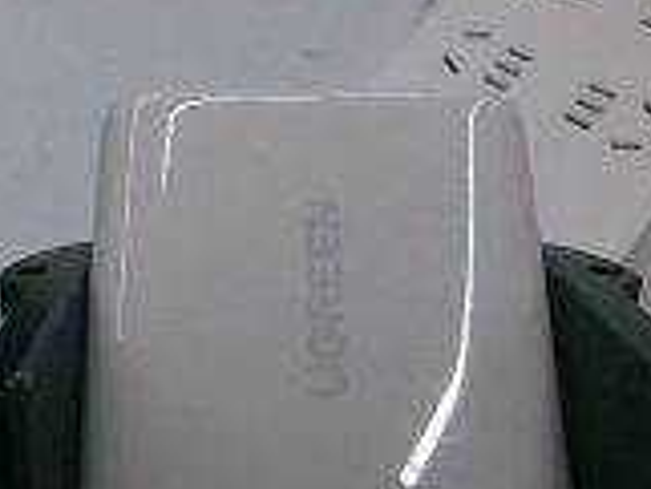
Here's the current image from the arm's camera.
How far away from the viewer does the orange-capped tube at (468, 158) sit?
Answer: There isn't an orange-capped tube in this view.
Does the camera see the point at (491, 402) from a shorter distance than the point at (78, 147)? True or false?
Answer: true
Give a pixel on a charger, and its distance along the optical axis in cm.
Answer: (313, 365), 9.4 centimeters
